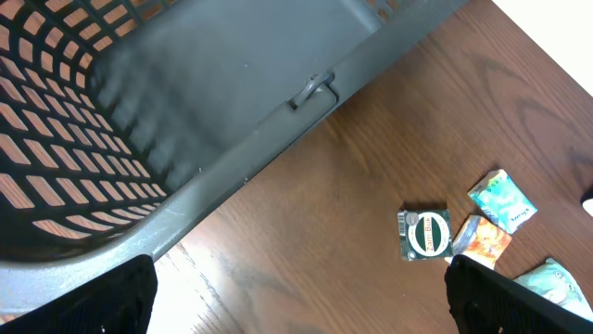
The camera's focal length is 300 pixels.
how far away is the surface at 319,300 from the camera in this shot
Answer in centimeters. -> 38.4 cm
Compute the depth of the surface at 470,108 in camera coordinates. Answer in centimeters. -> 44.8 cm
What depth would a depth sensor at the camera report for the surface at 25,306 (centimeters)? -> 10.9 cm
